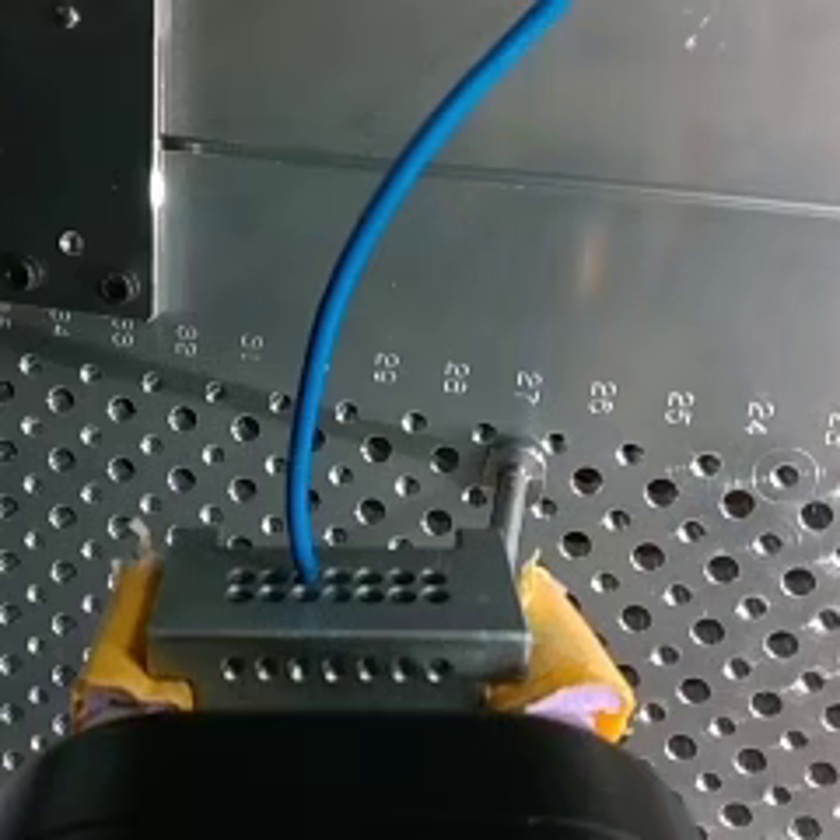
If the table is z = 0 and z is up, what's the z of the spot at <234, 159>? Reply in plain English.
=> It's 0.0 cm up.
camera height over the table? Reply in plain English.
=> It's 28.4 cm up.
